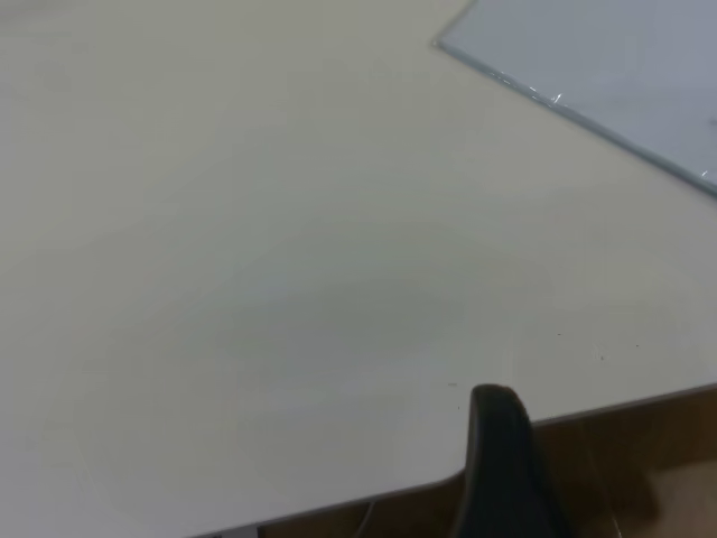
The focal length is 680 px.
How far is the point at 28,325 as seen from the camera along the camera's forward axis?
0.509m

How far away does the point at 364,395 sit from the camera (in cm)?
47.7

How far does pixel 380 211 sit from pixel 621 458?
824 millimetres

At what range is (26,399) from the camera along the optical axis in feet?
1.592

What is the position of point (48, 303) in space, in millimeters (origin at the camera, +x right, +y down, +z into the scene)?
(-237, 19, 517)

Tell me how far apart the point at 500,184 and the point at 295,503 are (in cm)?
28.5

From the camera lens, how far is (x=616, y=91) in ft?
1.879

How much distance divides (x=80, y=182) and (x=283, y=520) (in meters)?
0.318

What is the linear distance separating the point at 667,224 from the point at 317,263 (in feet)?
0.873

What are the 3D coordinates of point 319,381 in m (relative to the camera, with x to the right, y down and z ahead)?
(-0.033, 0.074, 0.482)

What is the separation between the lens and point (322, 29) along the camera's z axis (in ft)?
2.032

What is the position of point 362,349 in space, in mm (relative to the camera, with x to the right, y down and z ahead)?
(-3, 52, 492)

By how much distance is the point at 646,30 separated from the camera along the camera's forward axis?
598 mm

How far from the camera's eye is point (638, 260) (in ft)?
1.678

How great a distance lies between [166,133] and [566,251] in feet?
1.114

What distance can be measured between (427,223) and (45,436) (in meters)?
0.312

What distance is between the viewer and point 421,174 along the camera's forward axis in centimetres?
55.2

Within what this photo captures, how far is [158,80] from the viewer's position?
604 millimetres
